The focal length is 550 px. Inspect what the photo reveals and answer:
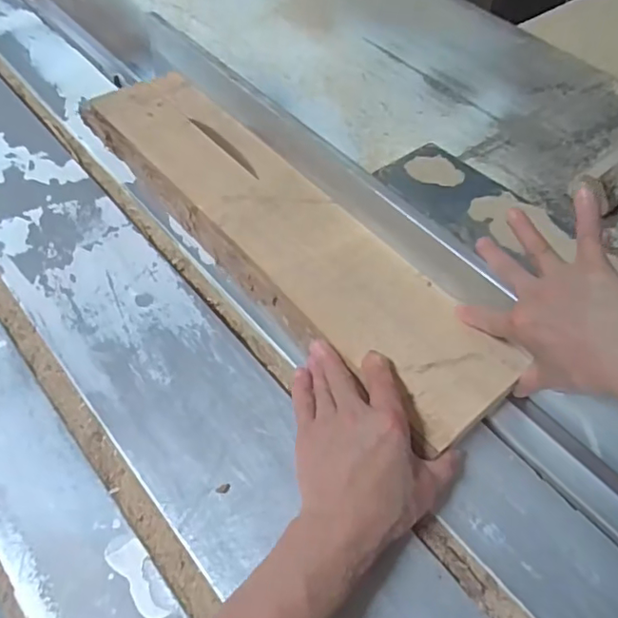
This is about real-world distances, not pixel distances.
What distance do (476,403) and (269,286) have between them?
0.207m

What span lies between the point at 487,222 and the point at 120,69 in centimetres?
55.7

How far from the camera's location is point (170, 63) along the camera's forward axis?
68.4 centimetres

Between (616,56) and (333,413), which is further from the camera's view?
(616,56)

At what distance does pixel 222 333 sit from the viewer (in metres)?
0.518

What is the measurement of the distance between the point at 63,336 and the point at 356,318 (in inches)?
10.52

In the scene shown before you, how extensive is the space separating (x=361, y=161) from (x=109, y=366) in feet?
1.265

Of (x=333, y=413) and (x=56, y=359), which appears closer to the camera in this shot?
(x=333, y=413)

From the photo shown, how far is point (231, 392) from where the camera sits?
0.479m

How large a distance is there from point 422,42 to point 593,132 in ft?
0.961

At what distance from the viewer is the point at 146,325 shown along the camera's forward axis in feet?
1.693

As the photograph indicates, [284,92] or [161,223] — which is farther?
[284,92]

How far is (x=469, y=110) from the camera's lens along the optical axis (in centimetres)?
75.3

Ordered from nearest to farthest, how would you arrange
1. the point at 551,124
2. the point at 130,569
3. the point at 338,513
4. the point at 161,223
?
the point at 338,513, the point at 130,569, the point at 161,223, the point at 551,124

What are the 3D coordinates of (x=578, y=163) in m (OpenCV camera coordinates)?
(0.339, -0.183, 0.694)

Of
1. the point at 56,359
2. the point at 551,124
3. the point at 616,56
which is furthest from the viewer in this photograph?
the point at 616,56

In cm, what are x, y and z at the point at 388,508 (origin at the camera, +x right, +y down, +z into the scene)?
(5.2, 13.0, 35.9)

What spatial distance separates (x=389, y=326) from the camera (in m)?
0.482

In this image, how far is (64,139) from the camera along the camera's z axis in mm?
683

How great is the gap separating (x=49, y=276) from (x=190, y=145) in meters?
0.205

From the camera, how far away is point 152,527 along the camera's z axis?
16.12 inches

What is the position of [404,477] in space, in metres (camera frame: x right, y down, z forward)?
(0.065, 0.114, 0.373)

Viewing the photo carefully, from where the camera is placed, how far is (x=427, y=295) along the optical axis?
0.505m
